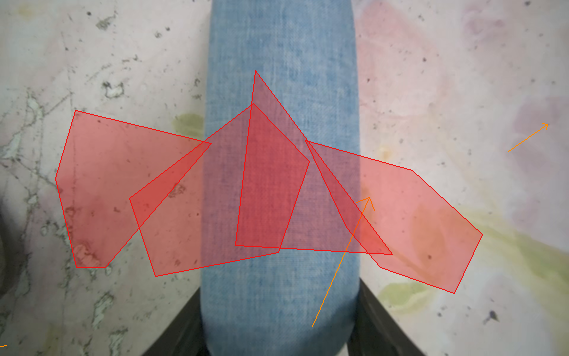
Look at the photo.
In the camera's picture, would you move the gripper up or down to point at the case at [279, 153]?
Up
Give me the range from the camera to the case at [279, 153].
About 69 millimetres
